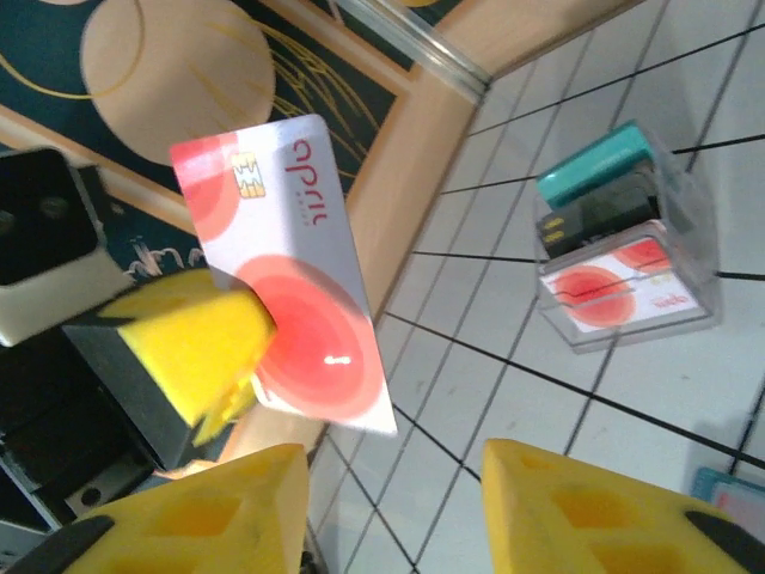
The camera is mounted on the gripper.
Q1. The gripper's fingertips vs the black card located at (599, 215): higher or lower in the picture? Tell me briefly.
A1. In the picture, the gripper's fingertips appear lower than the black card located at (599, 215).

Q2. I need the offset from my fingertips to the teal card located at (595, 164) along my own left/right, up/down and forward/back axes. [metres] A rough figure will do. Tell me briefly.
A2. It needs 0.15 m right, 0.01 m up and 0.27 m forward.

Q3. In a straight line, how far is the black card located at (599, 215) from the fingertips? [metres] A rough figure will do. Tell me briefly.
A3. It's 0.29 m.

